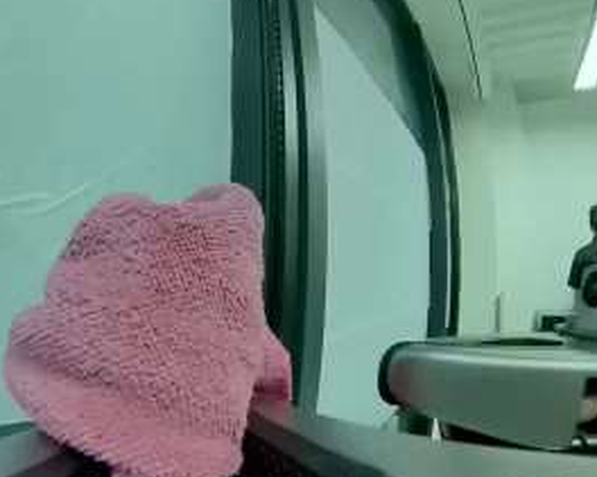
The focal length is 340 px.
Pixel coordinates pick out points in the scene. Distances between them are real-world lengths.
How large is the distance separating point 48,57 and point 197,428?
32.1 cm

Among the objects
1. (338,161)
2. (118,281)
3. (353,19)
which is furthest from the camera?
(353,19)

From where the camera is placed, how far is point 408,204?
1.25m

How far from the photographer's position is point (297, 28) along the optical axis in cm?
49.2

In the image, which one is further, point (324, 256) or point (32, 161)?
point (324, 256)

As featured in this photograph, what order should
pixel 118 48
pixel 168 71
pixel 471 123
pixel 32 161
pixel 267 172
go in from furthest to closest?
pixel 471 123 > pixel 267 172 > pixel 168 71 > pixel 118 48 > pixel 32 161

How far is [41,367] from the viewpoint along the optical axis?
5.7 cm

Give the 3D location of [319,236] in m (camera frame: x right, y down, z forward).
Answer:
(0.030, -0.003, 0.494)

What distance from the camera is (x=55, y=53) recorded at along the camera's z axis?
8.95 inches

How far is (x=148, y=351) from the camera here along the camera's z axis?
0.06 m

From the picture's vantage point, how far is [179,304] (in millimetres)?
67

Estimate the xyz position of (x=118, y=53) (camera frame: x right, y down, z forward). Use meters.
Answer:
(-0.173, -0.198, 0.291)

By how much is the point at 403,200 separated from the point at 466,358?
3.671ft

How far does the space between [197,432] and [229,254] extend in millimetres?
39

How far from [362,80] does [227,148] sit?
0.63 meters

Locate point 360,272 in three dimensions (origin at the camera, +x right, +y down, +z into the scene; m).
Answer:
(0.142, 0.076, 0.821)

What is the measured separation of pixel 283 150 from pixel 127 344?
0.41 metres

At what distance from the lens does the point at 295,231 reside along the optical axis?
17.83 inches

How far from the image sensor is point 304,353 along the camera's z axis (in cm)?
44.6

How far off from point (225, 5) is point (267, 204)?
0.32 m

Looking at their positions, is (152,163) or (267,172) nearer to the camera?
(152,163)

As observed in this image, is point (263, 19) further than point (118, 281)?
Yes

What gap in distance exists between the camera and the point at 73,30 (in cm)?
24.1
